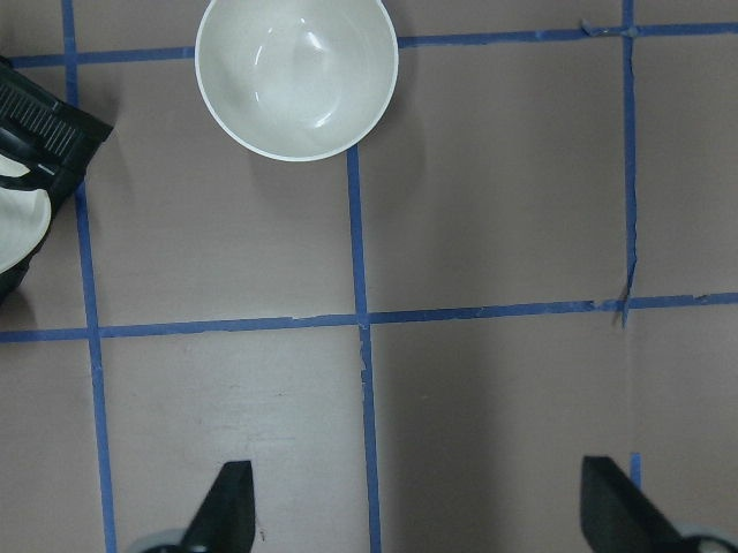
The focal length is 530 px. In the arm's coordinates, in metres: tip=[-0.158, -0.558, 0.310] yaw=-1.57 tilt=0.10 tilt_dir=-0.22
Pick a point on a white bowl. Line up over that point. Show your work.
White bowl: at (298, 75)
Spot straight below the gripper: (381, 338)
Error right in the image ≈ -0.067 m
Error up in the image ≈ 0.227 m
Image right, in the arm's axes = (cos(yaw), sin(yaw)) = (cos(-1.57), sin(-1.57)) = (0.001, -1.000)
Image up, in the arm's axes = (-sin(yaw), cos(yaw)) = (1.000, 0.001)
Move = error right * image right + error up * image up = -0.067 * (0.001, -1.000) + 0.227 * (1.000, 0.001) = (0.227, 0.067) m
Target = tip + move = (-0.158, -0.558) + (0.227, 0.067) = (0.069, -0.491) m
Length of the move = sqrt(0.227^2 + 0.067^2) = 0.237 m
Already lined up (within 0.02 m)? 0.237 >= 0.02, so no
